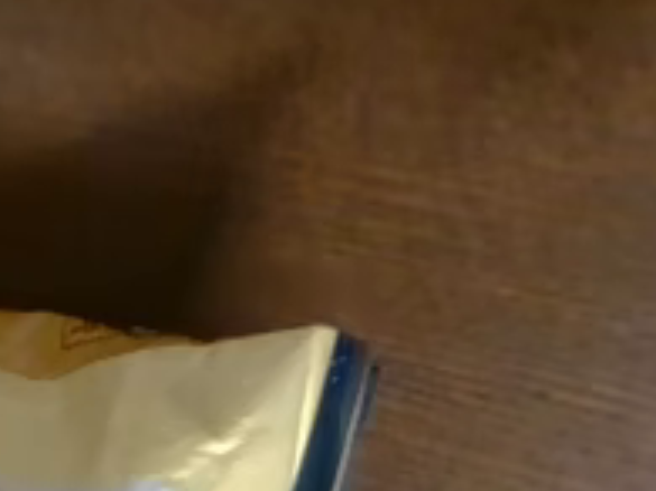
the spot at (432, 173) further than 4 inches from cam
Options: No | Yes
Yes
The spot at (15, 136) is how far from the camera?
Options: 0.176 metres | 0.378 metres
0.176 metres
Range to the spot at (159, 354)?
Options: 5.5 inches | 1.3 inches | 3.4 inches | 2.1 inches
5.5 inches
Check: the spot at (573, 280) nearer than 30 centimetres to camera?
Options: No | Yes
Yes
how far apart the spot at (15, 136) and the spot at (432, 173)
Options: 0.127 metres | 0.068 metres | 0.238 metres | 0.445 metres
0.068 metres
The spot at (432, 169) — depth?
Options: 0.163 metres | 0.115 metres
0.163 metres
